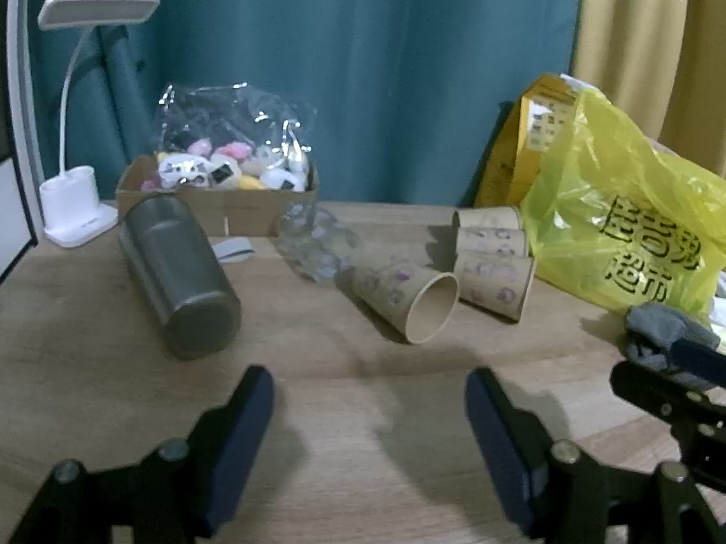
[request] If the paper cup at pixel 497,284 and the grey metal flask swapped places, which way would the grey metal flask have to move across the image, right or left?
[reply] right
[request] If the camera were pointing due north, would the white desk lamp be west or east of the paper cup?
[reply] west
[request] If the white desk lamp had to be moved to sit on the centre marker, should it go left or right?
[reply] right
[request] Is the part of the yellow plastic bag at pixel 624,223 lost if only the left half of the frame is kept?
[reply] yes
